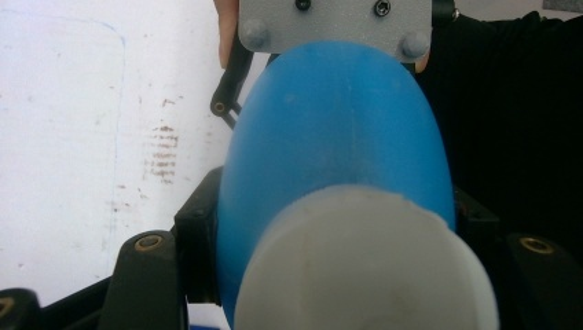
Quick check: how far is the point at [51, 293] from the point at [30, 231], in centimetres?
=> 9
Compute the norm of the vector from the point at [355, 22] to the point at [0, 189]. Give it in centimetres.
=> 50
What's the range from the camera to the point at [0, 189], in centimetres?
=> 38
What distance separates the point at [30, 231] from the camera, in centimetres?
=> 39
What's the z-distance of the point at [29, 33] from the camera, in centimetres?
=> 37
